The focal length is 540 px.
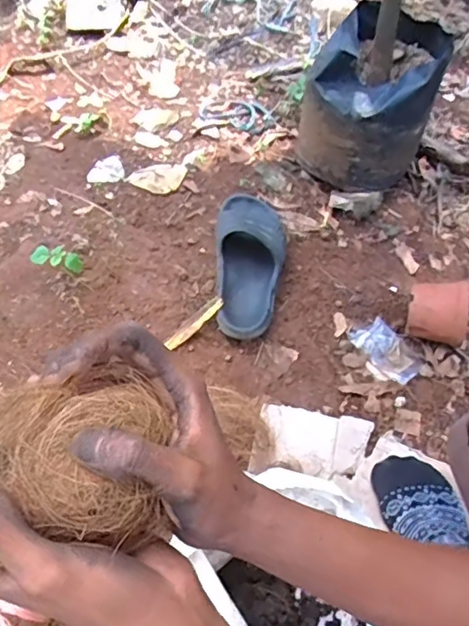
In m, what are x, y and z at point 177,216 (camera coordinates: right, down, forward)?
(-0.106, -0.179, 1.029)

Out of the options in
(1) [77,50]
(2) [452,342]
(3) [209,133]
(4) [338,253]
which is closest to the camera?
(2) [452,342]

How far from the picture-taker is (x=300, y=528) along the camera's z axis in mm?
297

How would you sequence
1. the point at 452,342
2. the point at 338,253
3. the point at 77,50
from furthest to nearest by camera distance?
the point at 77,50 → the point at 338,253 → the point at 452,342

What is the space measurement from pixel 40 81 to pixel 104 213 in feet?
1.484

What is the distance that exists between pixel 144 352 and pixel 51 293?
68.8cm

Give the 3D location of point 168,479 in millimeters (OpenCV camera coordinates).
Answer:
(-30, 75, 241)

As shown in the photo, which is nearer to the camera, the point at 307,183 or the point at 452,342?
the point at 452,342

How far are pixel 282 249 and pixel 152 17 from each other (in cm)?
83.0

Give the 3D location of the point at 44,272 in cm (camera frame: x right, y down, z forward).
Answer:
(-32.6, -6.9, 94.4)

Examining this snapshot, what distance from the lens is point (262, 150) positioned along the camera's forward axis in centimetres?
112.2

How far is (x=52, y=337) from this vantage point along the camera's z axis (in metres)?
0.863

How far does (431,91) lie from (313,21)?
0.611 meters

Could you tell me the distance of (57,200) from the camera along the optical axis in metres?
1.040

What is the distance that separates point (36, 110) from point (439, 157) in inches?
34.03

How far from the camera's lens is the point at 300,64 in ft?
4.336

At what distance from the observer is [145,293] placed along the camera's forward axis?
3.013 ft

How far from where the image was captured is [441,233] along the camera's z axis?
103.5cm

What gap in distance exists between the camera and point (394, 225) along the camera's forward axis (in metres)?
1.054

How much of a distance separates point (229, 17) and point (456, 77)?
59.2 centimetres

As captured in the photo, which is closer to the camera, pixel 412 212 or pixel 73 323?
pixel 73 323

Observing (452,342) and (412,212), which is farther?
(412,212)

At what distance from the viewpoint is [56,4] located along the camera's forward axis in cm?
136.8
